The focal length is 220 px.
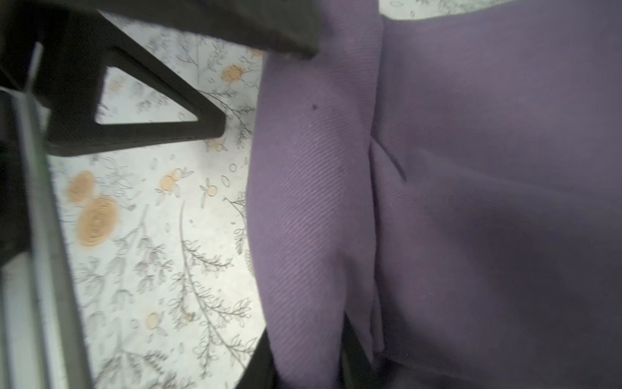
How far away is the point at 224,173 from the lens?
171 millimetres

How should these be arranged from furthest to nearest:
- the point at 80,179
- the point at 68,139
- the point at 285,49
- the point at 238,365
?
1. the point at 80,179
2. the point at 238,365
3. the point at 68,139
4. the point at 285,49

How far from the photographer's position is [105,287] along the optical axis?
0.161 meters

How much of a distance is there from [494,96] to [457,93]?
0.020 meters

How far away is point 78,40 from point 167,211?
10.5 centimetres

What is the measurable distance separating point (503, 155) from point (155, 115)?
27.1 cm

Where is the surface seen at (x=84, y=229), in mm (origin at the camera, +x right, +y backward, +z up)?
(-185, -180, -27)

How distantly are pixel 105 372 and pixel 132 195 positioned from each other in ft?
0.380

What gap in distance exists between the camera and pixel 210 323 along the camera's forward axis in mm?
140

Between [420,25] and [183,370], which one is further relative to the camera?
[420,25]

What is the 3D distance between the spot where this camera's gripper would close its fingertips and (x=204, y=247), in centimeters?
9.7

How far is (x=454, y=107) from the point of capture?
0.137 metres

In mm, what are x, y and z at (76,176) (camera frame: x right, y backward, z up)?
(-211, -198, 15)

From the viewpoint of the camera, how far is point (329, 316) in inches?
2.64

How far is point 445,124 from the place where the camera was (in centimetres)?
13.6

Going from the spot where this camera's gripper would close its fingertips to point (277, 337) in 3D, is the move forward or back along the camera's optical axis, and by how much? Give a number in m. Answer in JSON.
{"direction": "back", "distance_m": 0.031}

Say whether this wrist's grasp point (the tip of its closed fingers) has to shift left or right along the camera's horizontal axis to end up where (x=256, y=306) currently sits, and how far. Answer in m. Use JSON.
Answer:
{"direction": "left", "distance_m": 0.033}

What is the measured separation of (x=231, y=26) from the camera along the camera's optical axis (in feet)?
0.179

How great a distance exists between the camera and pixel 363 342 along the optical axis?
0.095 metres

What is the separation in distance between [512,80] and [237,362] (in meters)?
0.231

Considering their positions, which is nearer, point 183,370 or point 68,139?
point 68,139

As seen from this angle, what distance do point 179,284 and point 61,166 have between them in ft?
0.577

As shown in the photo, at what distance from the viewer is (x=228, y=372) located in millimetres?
129

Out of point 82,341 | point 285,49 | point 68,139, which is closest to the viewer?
point 285,49

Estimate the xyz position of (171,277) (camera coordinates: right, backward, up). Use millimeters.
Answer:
(-96, -154, -54)

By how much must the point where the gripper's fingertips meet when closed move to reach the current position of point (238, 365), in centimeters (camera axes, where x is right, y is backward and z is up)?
(-4.2, -3.4, -4.4)

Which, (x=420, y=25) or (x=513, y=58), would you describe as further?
(x=420, y=25)
